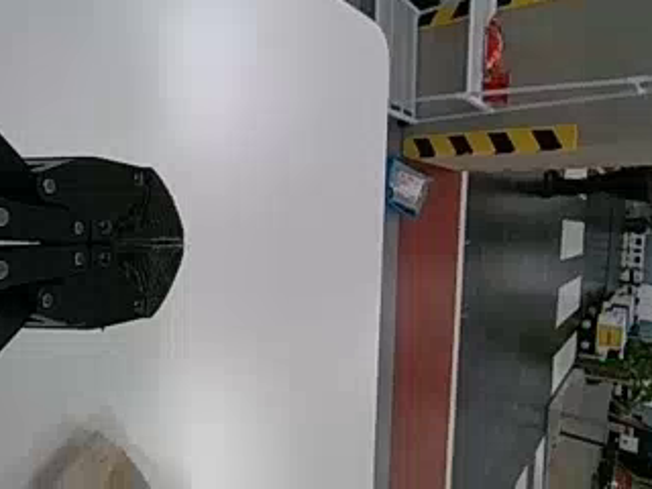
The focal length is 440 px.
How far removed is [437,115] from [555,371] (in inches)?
210.23

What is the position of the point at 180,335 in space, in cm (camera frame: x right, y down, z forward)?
(-12.0, 7.5, 36.6)

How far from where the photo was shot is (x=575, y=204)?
650.5 cm

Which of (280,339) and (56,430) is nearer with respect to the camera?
(56,430)

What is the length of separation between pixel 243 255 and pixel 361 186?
202mm

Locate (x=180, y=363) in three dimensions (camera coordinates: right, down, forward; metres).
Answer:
(-0.121, 0.099, 0.367)

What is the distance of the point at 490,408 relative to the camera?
3.849 meters

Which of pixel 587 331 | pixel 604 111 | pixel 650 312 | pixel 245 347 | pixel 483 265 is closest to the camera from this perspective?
pixel 245 347

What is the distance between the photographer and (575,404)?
6.990m

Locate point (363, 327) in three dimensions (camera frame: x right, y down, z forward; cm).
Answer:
(4.9, 10.7, 57.4)

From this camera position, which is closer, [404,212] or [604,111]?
[604,111]

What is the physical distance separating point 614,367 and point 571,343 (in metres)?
1.009

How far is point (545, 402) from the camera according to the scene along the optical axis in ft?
18.614

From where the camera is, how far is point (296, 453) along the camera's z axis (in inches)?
19.26

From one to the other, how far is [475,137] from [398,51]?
0.528 meters

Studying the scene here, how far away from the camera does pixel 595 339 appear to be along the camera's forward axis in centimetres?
747.8

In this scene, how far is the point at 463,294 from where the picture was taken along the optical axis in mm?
3162

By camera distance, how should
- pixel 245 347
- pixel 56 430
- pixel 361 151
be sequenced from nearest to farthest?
pixel 56 430
pixel 245 347
pixel 361 151

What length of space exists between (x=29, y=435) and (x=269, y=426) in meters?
0.227

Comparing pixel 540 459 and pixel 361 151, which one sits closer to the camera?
pixel 361 151

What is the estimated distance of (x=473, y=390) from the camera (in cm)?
347.9

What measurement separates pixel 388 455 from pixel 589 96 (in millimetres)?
2045

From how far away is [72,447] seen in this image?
30.4 cm
